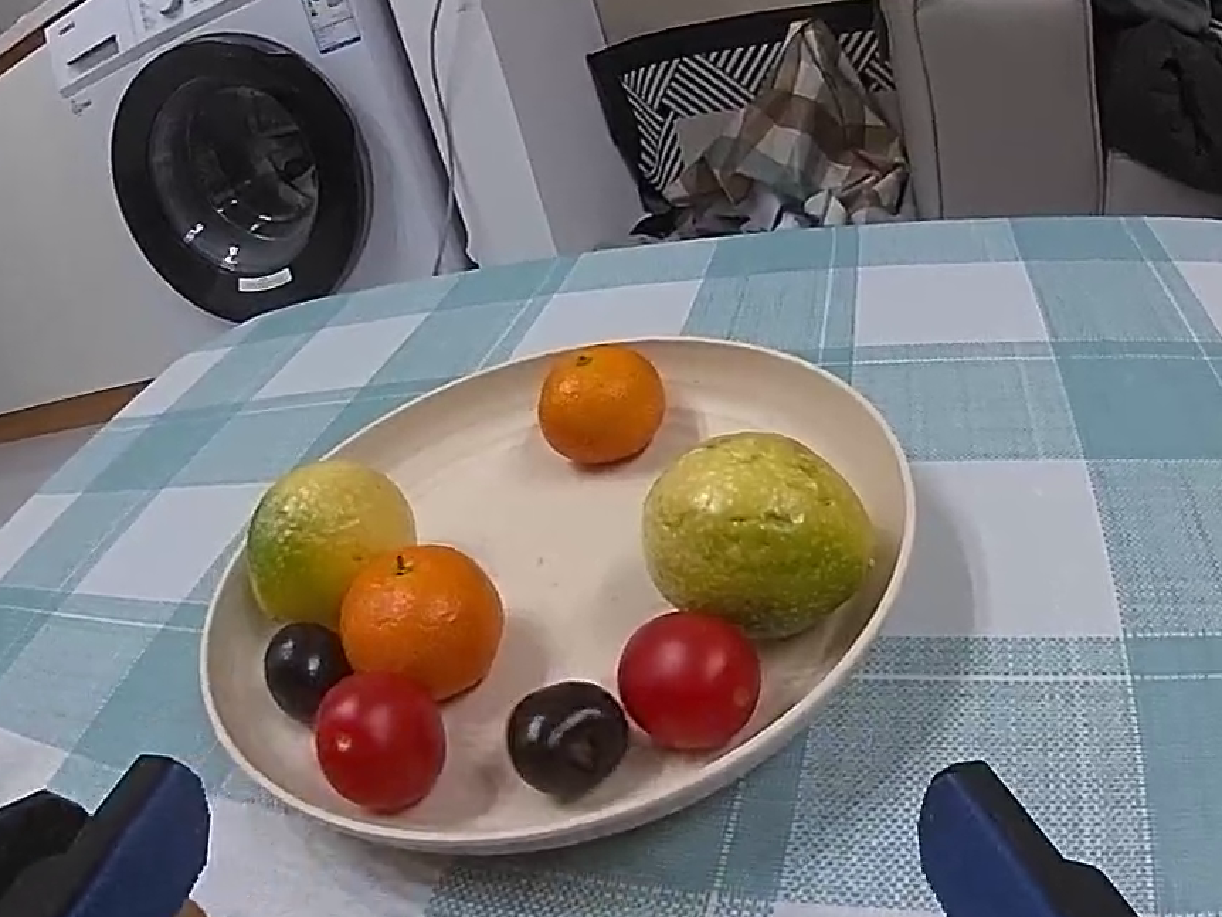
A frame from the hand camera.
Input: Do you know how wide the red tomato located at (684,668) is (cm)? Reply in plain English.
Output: The real width of the red tomato located at (684,668) is roughly 3.1 centimetres.
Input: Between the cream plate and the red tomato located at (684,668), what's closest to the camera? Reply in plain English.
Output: Out of the cream plate and the red tomato located at (684,668), closest to the camera is the red tomato.
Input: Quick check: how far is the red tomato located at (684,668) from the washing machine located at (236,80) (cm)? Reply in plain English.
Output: A string stretched from the red tomato located at (684,668) to the washing machine located at (236,80) would measure 125.7 centimetres.
